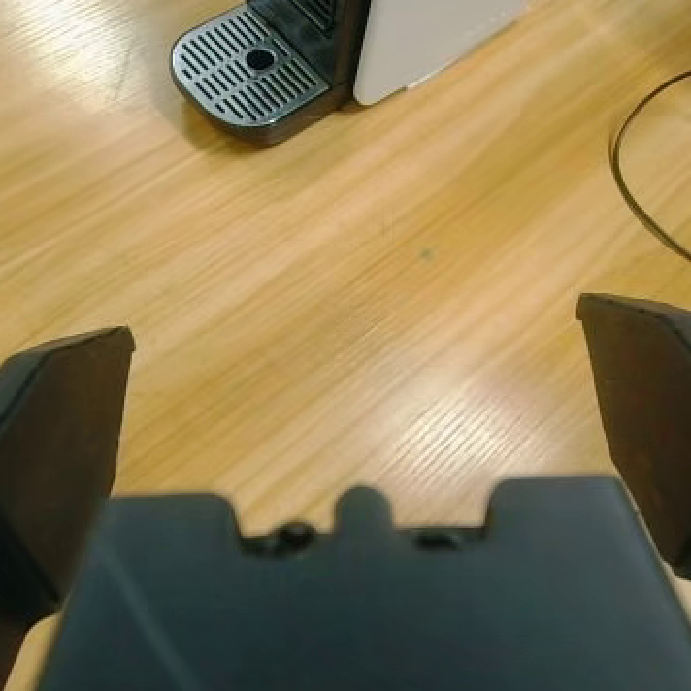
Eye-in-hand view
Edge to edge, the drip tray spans 8.8 centimeters.
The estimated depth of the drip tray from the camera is 35.5 centimeters.
